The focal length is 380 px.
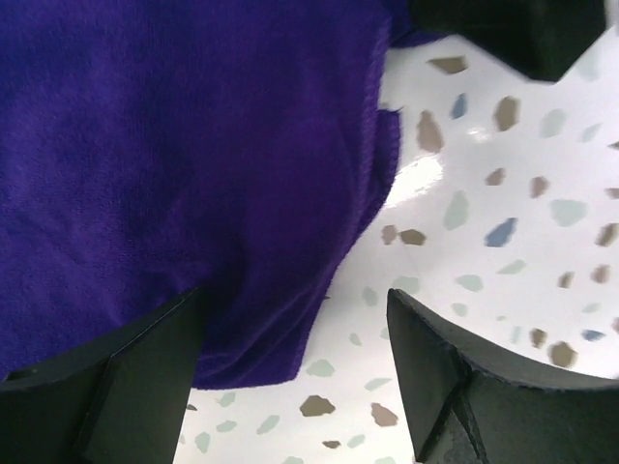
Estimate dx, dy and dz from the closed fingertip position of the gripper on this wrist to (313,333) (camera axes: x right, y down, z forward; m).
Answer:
(0.007, 0.029, 0.057)

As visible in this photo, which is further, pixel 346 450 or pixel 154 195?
pixel 346 450

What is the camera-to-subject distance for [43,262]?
0.151 metres

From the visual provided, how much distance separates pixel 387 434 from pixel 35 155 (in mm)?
226

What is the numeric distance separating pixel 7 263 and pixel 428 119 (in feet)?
0.636

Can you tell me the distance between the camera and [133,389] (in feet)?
0.289

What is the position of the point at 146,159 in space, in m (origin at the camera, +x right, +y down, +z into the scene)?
(-0.063, -0.028, 0.140)

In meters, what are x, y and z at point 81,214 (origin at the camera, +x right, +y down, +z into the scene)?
(-0.087, -0.008, 0.139)

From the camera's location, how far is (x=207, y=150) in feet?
0.483

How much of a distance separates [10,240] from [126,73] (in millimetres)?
81

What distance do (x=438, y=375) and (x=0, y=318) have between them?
6.92 inches

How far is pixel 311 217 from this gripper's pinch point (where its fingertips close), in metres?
0.034

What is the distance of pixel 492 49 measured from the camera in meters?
0.117

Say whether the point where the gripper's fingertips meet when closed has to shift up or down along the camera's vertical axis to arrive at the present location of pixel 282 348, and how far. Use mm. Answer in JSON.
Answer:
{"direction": "down", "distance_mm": 32}

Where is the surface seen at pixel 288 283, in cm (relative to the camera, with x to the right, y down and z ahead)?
(-1.1, 2.0, 15.9)

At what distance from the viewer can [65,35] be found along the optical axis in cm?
12.7

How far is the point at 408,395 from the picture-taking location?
118mm

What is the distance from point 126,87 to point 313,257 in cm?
9.5

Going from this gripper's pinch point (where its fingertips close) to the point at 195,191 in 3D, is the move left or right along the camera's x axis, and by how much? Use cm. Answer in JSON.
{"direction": "left", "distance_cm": 3.9}

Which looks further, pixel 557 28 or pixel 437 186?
pixel 437 186

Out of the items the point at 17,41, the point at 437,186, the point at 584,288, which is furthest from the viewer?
the point at 584,288

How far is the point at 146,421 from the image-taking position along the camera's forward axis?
9.5 centimetres

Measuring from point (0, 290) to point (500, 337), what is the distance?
0.809 feet

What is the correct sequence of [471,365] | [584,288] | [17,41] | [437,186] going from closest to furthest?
[471,365] → [17,41] → [437,186] → [584,288]

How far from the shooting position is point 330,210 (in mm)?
159

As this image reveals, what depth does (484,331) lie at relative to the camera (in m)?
0.213

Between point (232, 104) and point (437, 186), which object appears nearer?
point (232, 104)
